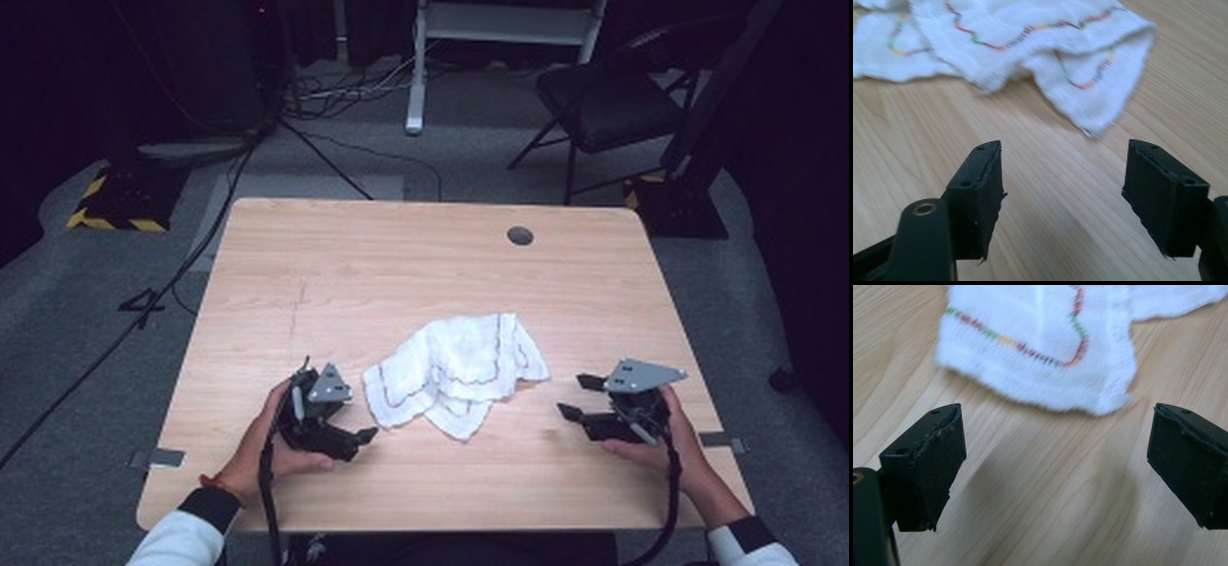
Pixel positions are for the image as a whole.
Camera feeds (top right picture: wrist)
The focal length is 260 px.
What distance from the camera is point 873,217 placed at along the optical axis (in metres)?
0.12

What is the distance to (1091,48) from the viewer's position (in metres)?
0.20

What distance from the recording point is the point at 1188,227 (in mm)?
70

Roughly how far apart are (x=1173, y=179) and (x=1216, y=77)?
0.569ft

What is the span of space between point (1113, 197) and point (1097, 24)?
153 mm

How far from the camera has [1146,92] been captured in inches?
7.18

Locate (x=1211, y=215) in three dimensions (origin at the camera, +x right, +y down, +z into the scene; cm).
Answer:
(4.4, 1.9, 6.6)

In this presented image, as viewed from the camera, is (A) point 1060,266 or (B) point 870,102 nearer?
(A) point 1060,266

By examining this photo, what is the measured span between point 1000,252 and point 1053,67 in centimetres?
12.8

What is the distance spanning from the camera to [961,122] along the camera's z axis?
157 mm

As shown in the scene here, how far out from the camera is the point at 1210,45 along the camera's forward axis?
219 millimetres

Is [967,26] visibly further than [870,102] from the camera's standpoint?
Yes

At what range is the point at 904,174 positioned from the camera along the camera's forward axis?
0.14m

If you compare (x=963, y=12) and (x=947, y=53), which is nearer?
(x=947, y=53)

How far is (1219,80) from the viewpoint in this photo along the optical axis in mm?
195

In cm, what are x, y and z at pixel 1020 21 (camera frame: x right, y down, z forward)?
(-1.6, -9.6, 20.6)
